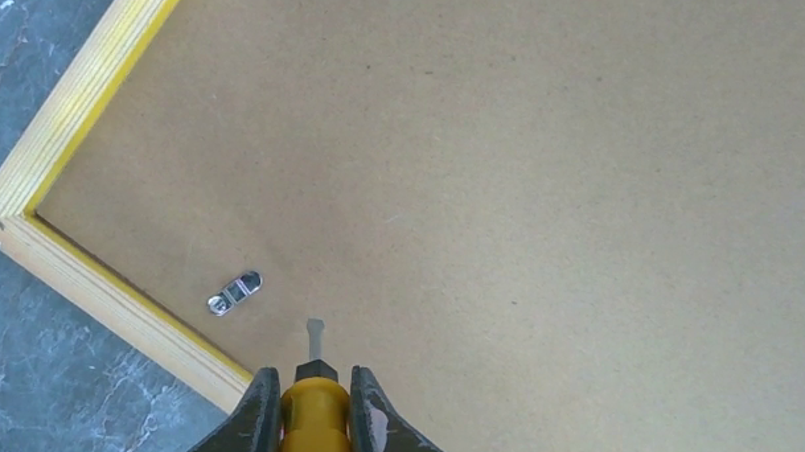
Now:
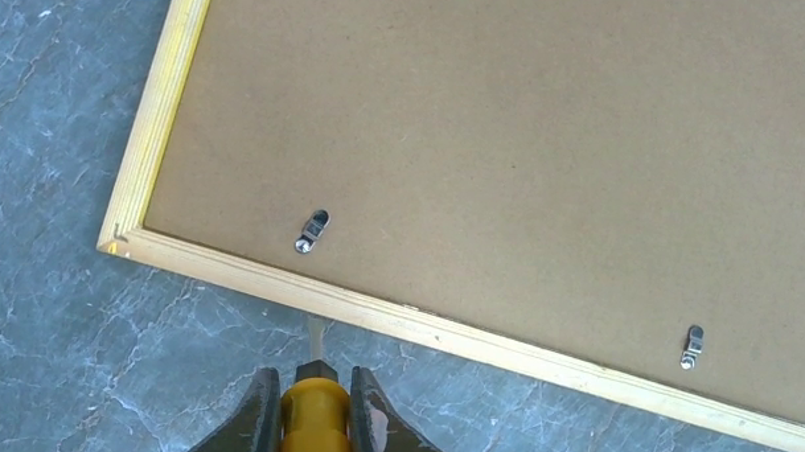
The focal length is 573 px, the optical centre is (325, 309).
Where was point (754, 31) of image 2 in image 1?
out of view
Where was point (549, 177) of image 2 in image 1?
[673, 187]
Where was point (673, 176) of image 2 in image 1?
out of view
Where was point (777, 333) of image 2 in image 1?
out of view
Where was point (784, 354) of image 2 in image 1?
out of view
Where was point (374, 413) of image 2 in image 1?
on the gripper
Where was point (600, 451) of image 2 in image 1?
out of view
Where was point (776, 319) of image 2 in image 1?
out of view
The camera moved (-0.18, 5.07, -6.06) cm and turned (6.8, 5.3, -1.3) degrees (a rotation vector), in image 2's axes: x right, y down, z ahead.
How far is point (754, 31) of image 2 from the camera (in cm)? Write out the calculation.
Same point in image 1: out of view, so can't triangulate
Depth by eye ≈ 30.2 cm
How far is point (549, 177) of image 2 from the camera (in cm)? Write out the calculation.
Same point in image 1: (673, 187)
Lens distortion: small
With the camera's turn undone = (673, 187) rotated by (-6.8, -5.3, 1.3) degrees = (601, 268)
Disparity in y = 268 - 177 = 91 px
Pixels from centre = 268 - 309 = -41 px
Depth = (focal length × move down - pixels from centre × move ahead) / disparity = (573 × 5.07 - (-41) × (-6.06)) / 91 = (2905.11 - 248.46) / 91 = 2656.65 / 91 = 29.2 cm
